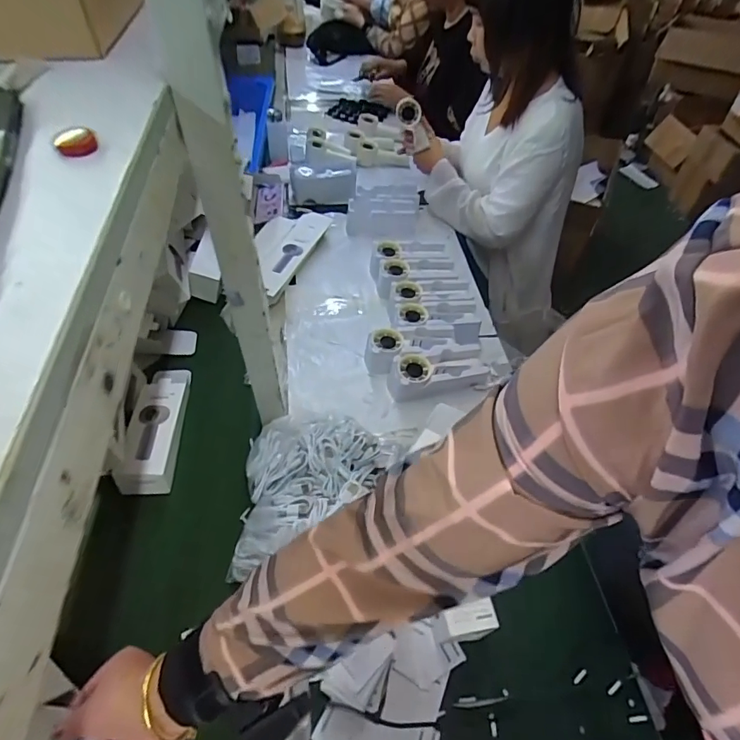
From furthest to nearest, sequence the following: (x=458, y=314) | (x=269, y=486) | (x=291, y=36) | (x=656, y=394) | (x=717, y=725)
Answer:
(x=291, y=36)
(x=458, y=314)
(x=269, y=486)
(x=717, y=725)
(x=656, y=394)

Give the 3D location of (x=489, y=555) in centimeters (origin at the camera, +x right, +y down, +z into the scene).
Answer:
(6.7, 10.5, 26.5)

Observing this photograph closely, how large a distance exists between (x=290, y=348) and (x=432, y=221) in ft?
1.706

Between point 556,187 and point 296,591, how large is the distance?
0.978m

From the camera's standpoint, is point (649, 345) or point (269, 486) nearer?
point (649, 345)

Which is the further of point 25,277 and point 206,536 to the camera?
point 206,536

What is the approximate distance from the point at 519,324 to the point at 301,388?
2.425 feet

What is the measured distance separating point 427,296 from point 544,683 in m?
0.626

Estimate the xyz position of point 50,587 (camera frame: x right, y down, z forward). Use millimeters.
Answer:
(-121, 82, 178)

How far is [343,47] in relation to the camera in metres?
2.035

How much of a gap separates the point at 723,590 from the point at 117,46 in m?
0.563

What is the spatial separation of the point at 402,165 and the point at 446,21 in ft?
1.359

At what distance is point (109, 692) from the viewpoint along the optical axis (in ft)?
1.305

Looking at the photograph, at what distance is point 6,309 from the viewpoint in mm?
210

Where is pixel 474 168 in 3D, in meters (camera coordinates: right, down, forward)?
(0.248, -0.477, 1.109)

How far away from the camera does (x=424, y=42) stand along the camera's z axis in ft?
5.079

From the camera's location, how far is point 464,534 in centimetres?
25.7

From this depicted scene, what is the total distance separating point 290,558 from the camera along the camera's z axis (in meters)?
0.341

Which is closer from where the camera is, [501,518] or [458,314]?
[501,518]

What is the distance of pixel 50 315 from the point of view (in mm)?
205

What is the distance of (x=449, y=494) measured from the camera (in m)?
0.257

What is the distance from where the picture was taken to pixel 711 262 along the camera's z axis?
0.165m

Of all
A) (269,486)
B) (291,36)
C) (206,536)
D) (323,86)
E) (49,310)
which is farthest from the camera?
(291,36)
